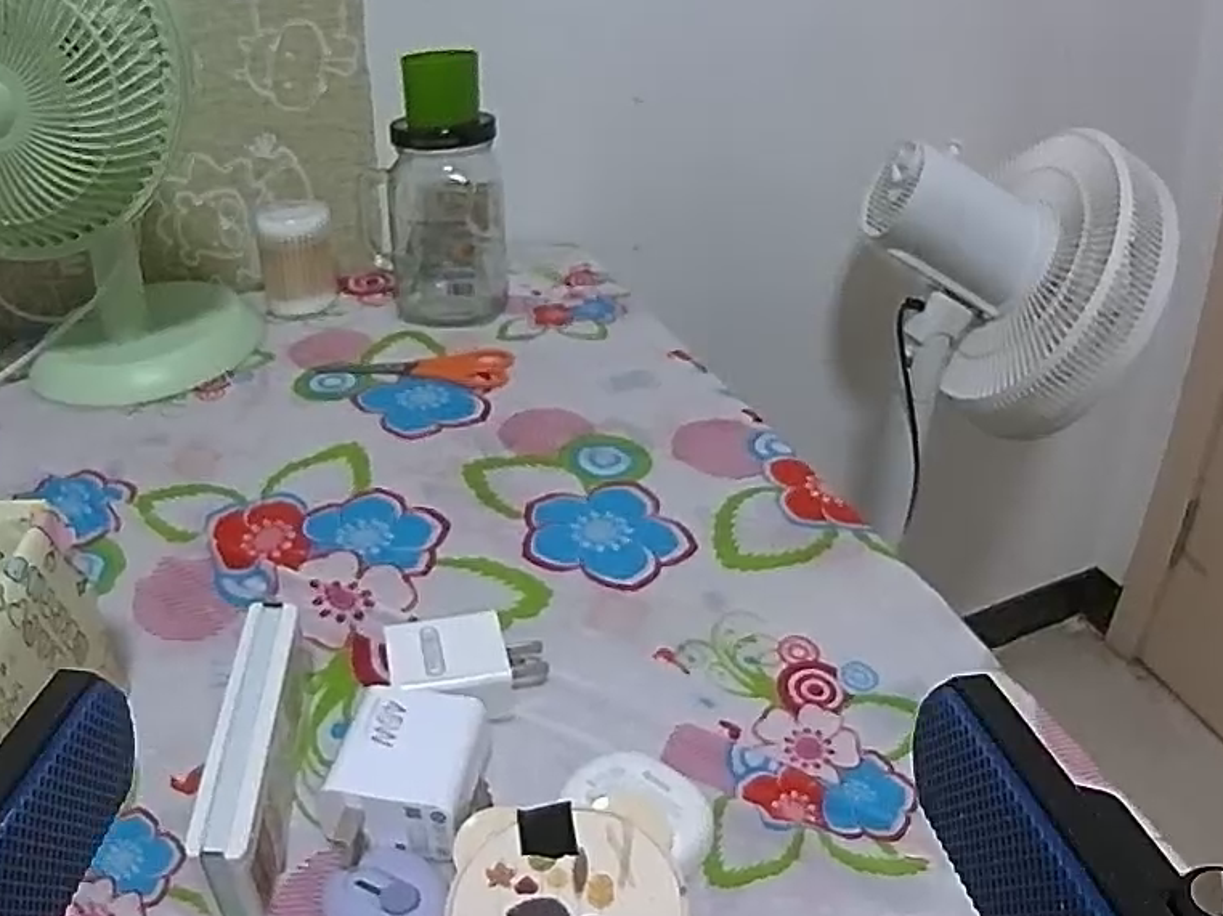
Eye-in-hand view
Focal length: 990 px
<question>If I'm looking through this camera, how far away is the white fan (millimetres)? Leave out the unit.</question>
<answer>743</answer>
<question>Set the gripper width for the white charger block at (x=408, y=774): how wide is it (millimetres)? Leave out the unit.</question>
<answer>49</answer>
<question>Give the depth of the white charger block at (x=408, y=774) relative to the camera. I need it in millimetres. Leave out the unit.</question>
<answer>307</answer>
